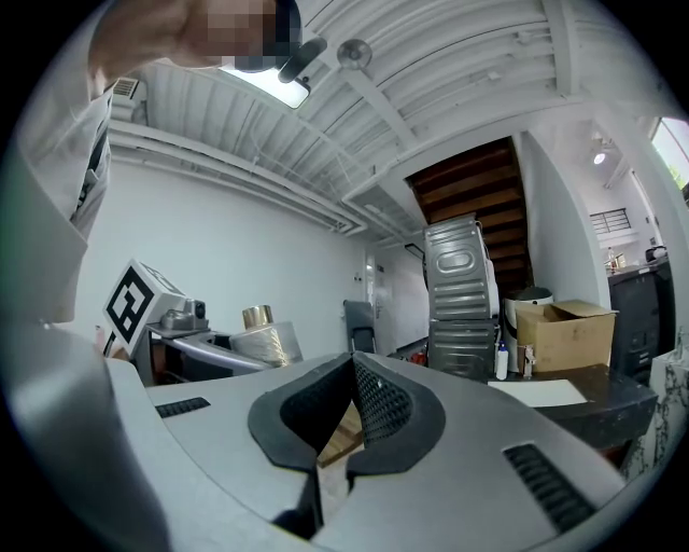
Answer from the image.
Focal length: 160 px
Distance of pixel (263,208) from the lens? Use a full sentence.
Pixel (263,208) appears at a camera distance of 1.8 m.

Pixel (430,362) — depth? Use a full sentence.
The image puts pixel (430,362) at a depth of 1.1 m.

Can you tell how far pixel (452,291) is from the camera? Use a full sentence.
From the viewpoint of this photo, pixel (452,291) is 1.1 m away.

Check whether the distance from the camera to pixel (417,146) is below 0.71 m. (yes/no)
no

